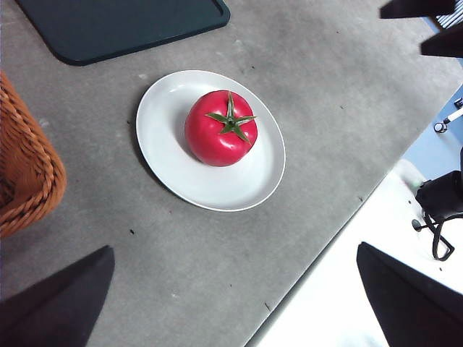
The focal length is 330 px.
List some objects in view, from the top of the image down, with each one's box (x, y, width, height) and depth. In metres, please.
- dark green tray: [16, 0, 214, 66], 0.375 m
- white plate: [136, 70, 150, 142], 0.385 m
- brown wicker basket: [0, 72, 66, 165], 0.254 m
- red tomato: [184, 90, 74, 76], 0.341 m

